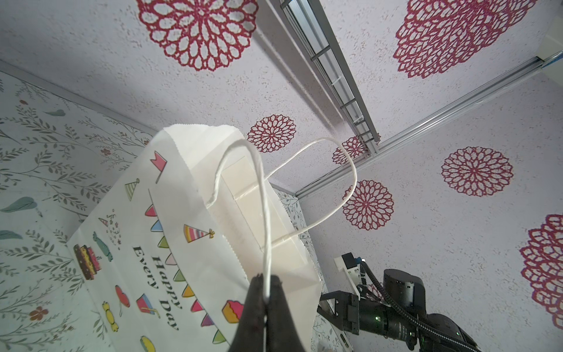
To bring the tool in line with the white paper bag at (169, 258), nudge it left.
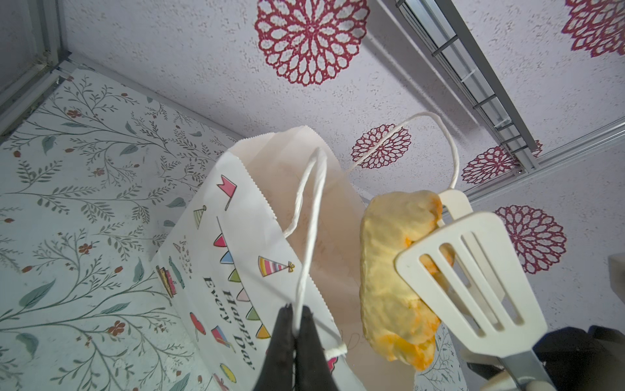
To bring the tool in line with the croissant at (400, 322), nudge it right.
